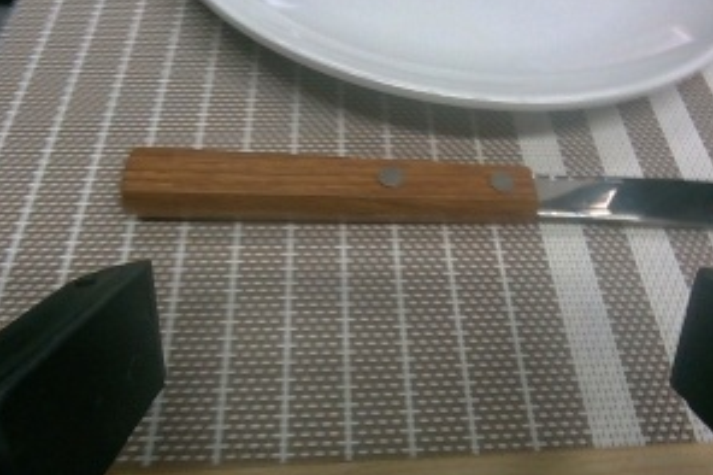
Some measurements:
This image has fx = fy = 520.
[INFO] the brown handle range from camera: 0.118 m
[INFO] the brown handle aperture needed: 0.015 m
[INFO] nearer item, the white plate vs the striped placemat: the striped placemat
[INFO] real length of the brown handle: 0.095 m
